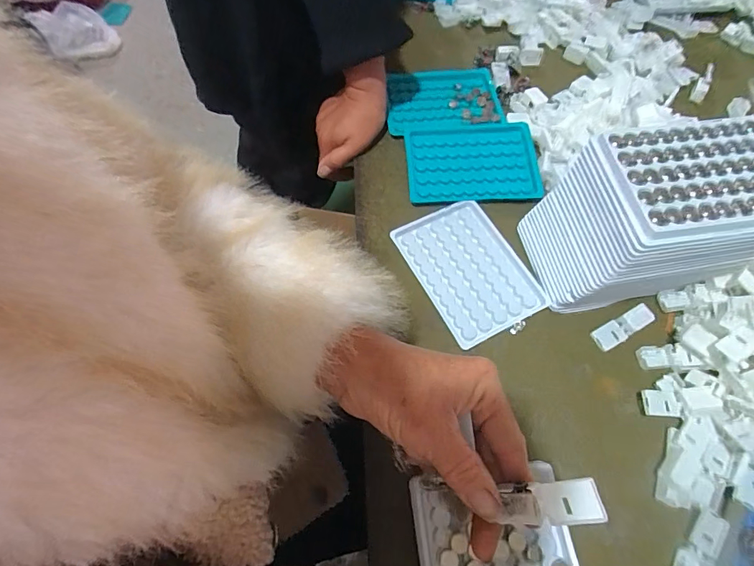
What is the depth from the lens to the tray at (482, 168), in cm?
43.8
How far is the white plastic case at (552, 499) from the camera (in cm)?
21.2
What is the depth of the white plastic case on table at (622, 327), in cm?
36.4
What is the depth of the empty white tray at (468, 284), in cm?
38.4
